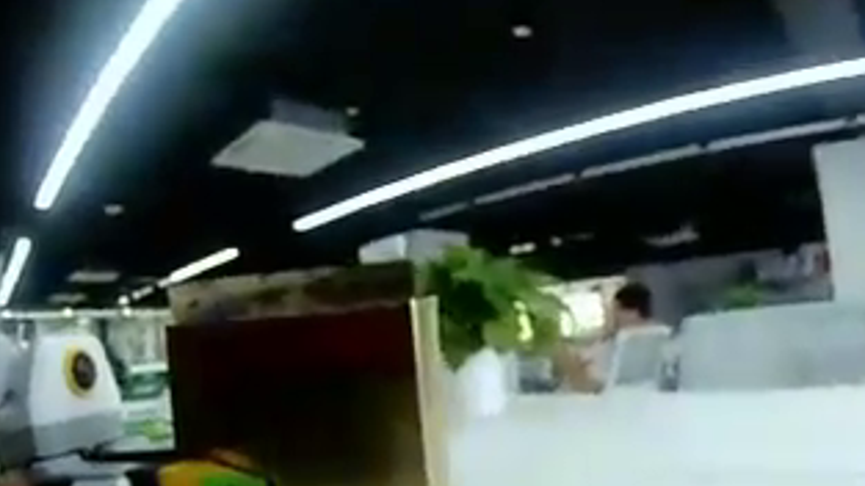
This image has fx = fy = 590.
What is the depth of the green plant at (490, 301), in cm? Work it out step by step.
True size ≈ 17.3 cm
Edges: (482, 250), (499, 348)
Size in pixels = √((499 - 482)² + (348 - 250)²) = 99 px
Depth = focal length · true size / size in pixels = 590 · 17.3 / 99 = 103.1 cm
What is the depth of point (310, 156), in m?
4.37
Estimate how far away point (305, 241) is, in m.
6.04
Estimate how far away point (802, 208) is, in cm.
510.2
